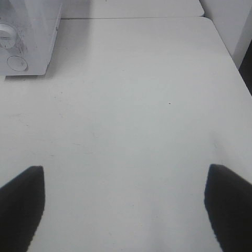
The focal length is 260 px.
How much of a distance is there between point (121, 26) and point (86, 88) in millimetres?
243

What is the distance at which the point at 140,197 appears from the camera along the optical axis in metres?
0.375

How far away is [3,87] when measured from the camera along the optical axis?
51.9 cm

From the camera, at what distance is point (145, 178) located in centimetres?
39.4

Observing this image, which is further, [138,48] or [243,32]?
[138,48]

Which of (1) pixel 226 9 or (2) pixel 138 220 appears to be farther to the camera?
(1) pixel 226 9

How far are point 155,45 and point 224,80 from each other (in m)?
0.182

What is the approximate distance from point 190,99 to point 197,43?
7.73 inches

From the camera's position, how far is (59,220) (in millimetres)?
356

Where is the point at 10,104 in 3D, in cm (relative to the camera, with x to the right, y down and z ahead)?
(-21.4, -4.0, 48.9)

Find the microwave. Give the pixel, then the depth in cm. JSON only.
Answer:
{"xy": [31, 31], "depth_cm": 44.1}

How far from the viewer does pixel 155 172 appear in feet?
1.317

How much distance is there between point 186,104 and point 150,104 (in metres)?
0.067

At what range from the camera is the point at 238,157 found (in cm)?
42.1

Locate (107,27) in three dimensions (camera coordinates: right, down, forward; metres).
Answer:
(-0.047, -0.251, 0.661)

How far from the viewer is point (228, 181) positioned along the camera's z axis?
3.95 inches

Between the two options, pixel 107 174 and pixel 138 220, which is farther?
pixel 107 174

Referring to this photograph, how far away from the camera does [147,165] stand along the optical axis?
409mm
